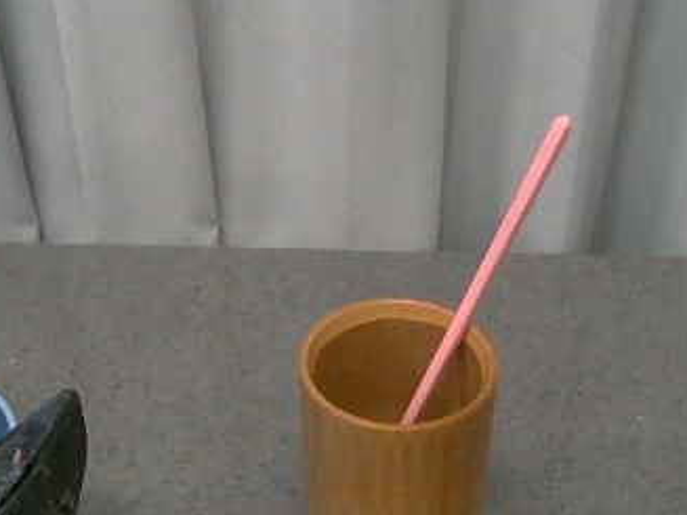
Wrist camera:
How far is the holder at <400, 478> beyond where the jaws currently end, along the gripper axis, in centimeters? ~15.2 cm.
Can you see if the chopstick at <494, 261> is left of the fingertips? Nope.
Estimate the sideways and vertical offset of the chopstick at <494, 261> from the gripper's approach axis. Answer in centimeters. 5.4 cm right, then 11.8 cm down.
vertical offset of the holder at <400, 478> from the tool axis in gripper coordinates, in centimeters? 17.4 cm down.
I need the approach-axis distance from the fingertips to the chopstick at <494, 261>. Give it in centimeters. ~21.8 cm.
